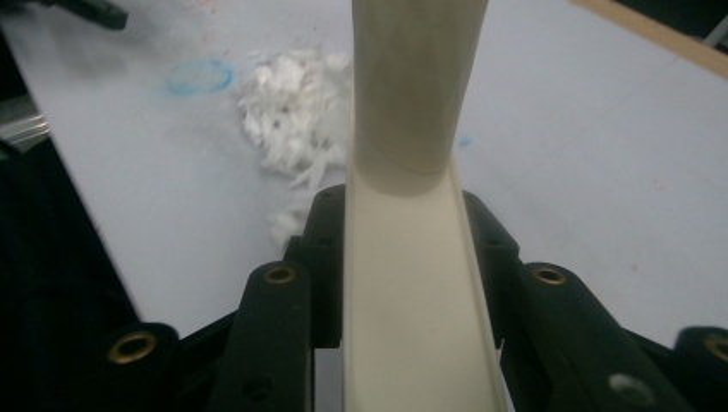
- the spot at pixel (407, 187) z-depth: 9.2 cm
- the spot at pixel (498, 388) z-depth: 6.4 cm
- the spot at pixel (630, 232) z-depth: 23.6 cm
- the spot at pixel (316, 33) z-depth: 33.7 cm
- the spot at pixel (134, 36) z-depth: 31.3 cm
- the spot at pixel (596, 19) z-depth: 39.4 cm
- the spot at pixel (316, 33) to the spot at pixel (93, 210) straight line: 23.1 cm
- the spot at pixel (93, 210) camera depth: 21.5 cm
